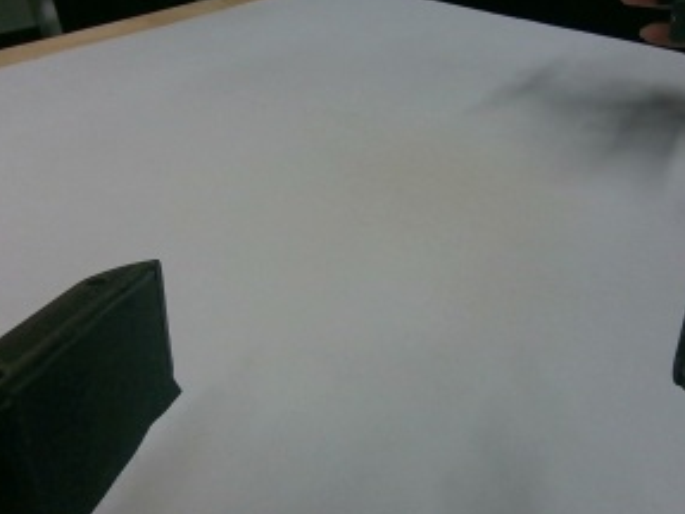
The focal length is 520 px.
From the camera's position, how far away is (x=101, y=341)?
75mm

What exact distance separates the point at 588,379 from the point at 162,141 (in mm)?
266

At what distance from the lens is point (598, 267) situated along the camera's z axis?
240 millimetres

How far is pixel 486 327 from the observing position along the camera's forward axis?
21.0 centimetres

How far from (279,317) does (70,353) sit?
0.465 ft

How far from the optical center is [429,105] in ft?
1.237

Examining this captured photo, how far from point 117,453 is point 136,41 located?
0.451m

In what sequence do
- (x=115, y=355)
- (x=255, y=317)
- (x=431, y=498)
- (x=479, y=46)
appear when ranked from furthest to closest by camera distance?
(x=479, y=46)
(x=255, y=317)
(x=431, y=498)
(x=115, y=355)

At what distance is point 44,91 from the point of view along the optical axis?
36.9cm

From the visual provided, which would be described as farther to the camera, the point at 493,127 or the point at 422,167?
the point at 493,127

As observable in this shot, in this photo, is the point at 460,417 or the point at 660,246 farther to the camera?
the point at 660,246

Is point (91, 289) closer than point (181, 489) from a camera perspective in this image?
Yes

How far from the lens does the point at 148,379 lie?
3.37 inches

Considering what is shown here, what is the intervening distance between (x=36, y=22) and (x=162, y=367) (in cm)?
176.4

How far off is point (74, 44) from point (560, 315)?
49.4cm

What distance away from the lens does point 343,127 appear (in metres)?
0.345

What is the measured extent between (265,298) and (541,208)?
0.523 ft

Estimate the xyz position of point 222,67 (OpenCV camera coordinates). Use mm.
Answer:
(-94, -149, 415)

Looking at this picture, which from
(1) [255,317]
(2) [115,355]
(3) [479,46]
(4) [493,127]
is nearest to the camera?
(2) [115,355]

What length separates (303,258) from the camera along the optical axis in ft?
0.788

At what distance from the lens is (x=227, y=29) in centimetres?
49.0

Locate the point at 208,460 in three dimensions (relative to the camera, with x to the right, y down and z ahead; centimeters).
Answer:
(-4.2, 6.4, 16.3)

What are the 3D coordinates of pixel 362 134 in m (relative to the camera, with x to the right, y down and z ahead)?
(0.014, -0.080, 0.338)
